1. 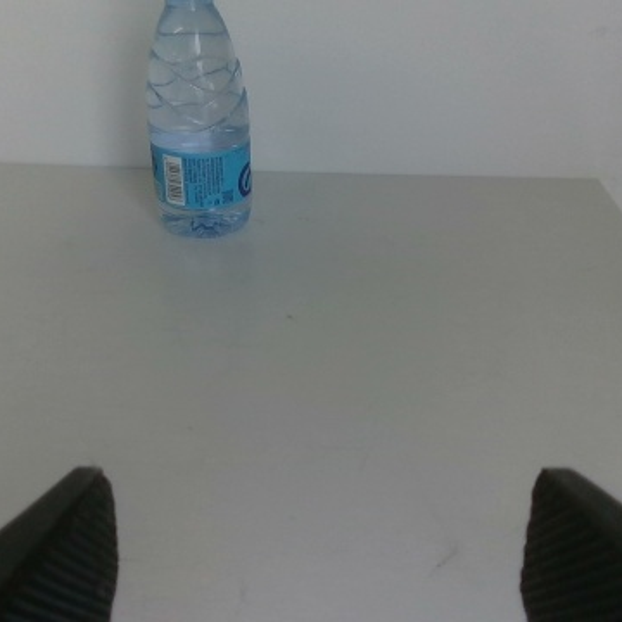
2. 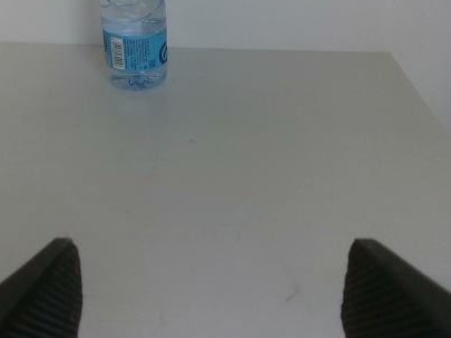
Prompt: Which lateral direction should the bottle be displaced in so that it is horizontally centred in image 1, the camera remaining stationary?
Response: Right.

